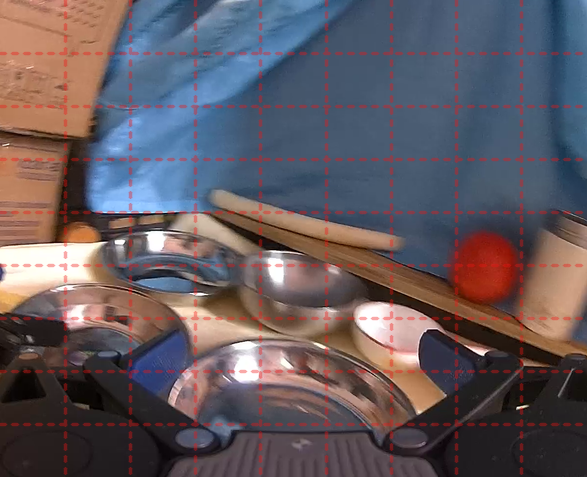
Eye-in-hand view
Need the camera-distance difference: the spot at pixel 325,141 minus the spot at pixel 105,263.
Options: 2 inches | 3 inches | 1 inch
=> 3 inches
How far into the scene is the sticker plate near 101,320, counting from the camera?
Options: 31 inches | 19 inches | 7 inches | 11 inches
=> 11 inches
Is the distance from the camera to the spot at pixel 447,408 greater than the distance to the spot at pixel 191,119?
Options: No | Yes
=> No
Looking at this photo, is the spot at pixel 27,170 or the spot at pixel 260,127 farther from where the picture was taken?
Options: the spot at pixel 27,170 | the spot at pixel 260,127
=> the spot at pixel 260,127
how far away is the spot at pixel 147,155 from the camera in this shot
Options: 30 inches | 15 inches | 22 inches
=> 15 inches
